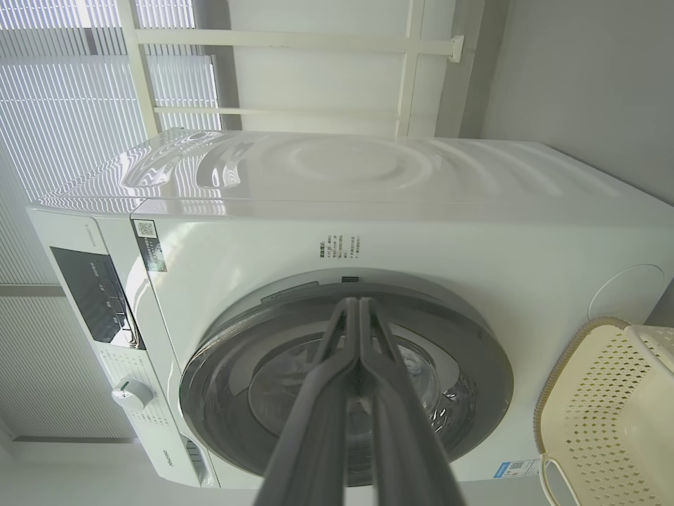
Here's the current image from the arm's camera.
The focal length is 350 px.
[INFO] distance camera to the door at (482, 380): 458 millimetres
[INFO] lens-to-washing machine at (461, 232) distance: 401 millimetres
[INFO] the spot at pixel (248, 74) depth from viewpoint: 1208 millimetres
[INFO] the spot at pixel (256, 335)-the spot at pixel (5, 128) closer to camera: The spot at pixel (256, 335)
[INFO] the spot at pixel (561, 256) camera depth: 419 millimetres
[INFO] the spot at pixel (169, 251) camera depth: 400 millimetres
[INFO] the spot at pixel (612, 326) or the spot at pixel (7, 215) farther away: The spot at pixel (7, 215)
